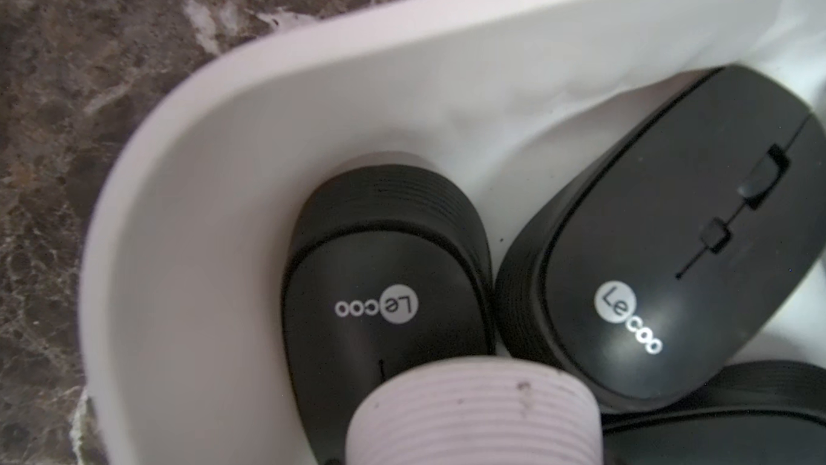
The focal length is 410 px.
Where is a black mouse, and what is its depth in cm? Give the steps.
Location: (649, 271)
Edges: (593, 163), (758, 329)
Size in the image = √((758 - 593)² + (329 - 163)²) = 234 px
Actual size ≈ 5.5 cm
Distance from the camera = focal length × actual size / size in the image = 410 × 5.5 / 234 = 9.6 cm
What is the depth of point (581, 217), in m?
0.098
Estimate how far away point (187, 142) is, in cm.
6.6
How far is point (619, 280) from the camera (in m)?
0.096
